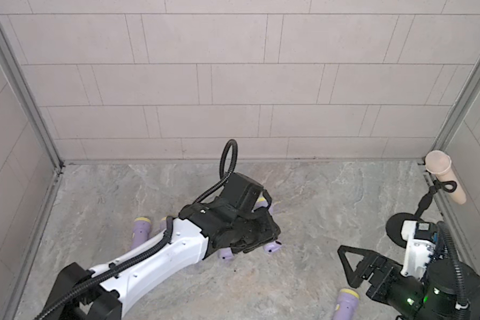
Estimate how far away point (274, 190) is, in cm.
114.6
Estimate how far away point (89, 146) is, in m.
1.214
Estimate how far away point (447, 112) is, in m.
1.107
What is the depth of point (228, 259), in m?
0.985
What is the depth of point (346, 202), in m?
1.114
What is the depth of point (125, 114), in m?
1.120
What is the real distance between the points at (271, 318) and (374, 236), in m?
0.368
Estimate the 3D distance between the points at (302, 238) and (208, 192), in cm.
43.6
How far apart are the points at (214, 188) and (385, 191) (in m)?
0.660
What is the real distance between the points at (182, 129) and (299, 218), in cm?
42.7
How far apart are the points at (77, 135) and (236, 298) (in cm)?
67.0
